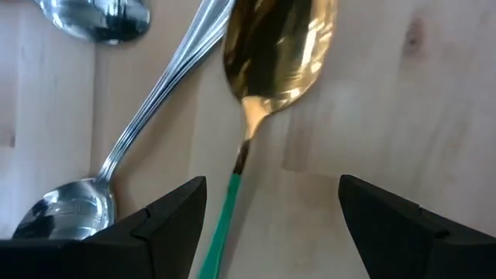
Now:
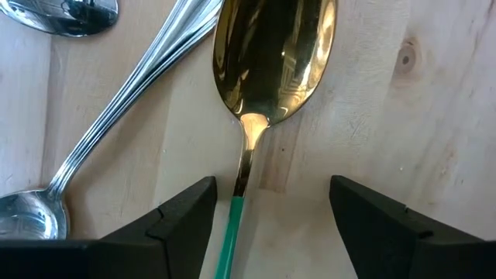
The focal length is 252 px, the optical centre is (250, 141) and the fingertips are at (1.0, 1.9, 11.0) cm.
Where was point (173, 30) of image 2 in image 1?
[194, 37]
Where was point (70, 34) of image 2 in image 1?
[108, 43]
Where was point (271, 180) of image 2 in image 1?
[292, 159]
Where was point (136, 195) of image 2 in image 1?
[171, 180]
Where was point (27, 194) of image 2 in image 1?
[80, 183]
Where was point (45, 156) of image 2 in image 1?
[93, 150]
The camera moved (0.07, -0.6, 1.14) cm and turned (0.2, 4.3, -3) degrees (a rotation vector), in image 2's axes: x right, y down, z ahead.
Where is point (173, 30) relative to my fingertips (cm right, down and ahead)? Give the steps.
In image 1: (194, 37)
Lens distortion: small
Without the rotation = (194, 37) rotated by (-0.2, -4.3, 3) degrees = (180, 33)
Disparity in x = 180 - 173 = 7 px, too small to triangulate
Estimated depth ≈ 9.8 cm
Right of the camera = (x - centre x) * depth / focal length = (173 - 250) * 9.8 / 252 = -3.0 cm
Down from the camera = (y - centre y) * depth / focal length = (30 - 141) * 9.8 / 252 = -4.3 cm
From the fingertips = (right, down, depth) - fingertips = (-3.0, -4.3, 9.8) - (1.0, 1.9, 11.0) = (-4.0, -6.2, -1.2) cm
If I closed now, would that point be between the fingertips? no
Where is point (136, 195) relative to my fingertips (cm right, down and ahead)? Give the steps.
In image 1: (171, 180)
Lens distortion: small
Without the rotation = (171, 180) rotated by (-0.2, -4.3, 3) degrees = (148, 177)
Disparity in y = 177 - 195 = -18 px
Pixels from centre = 177 - 141 = 36 px
Depth = (focal length * move down - pixels from centre * move ahead) / disparity = (252 * (-0.6) - 36 * 1.14) / (-18) = (-151.2 - 41.04) / (-18) = -192.24 / (-18) = 10.7 cm
Right of the camera = (x - centre x) * depth / focal length = (136 - 250) * 10.7 / 252 = -4.8 cm
Down from the camera = (y - centre y) * depth / focal length = (195 - 141) * 10.7 / 252 = 2.3 cm
From the fingertips = (right, down, depth) - fingertips = (-4.8, 2.3, 10.7) - (1.0, 1.9, 11.0) = (-5.8, 0.4, -0.3) cm
If I closed now, would that point be between the fingertips? no
